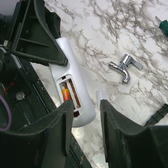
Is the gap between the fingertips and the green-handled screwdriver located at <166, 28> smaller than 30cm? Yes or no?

No

